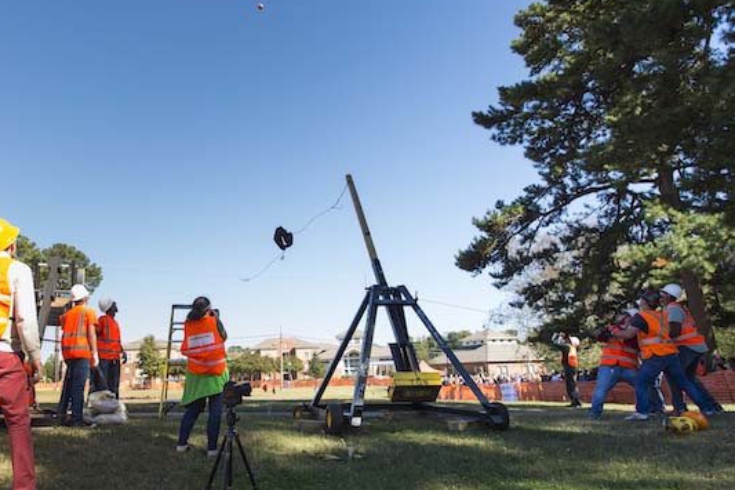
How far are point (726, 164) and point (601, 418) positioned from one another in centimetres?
480

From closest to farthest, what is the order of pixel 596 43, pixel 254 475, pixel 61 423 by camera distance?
pixel 254 475
pixel 61 423
pixel 596 43

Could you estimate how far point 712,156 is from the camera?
10.7m

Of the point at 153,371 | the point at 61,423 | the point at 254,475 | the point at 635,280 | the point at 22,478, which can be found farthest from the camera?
the point at 153,371

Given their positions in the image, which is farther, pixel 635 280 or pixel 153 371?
pixel 153 371

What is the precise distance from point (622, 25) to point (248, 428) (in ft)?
27.4

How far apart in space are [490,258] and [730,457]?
1303 centimetres

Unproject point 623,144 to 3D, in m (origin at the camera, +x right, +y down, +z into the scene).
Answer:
(4.84, -1.89, 11.83)

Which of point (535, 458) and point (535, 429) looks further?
point (535, 429)

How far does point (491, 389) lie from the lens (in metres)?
29.6

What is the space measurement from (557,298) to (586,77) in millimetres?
6882

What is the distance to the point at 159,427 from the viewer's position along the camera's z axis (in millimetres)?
7772

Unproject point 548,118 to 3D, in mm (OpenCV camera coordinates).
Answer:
(4931, -3468, 16989)

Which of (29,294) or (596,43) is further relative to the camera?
(596,43)

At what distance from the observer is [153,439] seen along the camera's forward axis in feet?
21.6

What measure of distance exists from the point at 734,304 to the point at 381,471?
15.4 m

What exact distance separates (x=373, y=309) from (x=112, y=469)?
15.9 ft

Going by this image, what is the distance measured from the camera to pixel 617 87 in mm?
13516

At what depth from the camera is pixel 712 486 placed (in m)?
4.82

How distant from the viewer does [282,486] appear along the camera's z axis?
15.2ft

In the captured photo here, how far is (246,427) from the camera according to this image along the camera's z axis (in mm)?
7935

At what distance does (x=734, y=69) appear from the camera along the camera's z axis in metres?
9.31

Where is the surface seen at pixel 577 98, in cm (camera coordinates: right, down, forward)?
(543, -379, 1623)
